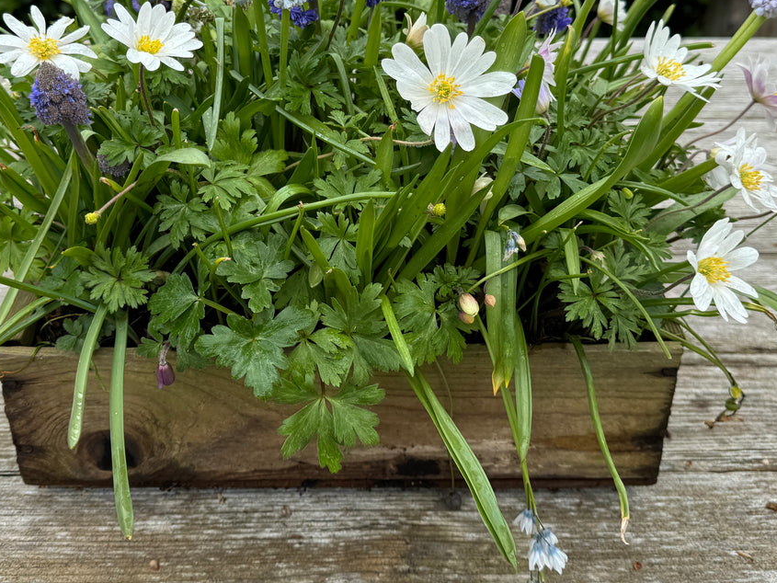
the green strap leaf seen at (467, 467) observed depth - 596 mm
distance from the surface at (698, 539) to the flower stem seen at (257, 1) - 375 mm
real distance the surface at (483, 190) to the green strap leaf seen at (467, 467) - 137 mm
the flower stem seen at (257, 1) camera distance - 641 mm
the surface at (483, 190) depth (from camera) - 612 mm
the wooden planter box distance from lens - 672 mm
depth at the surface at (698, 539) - 662 mm
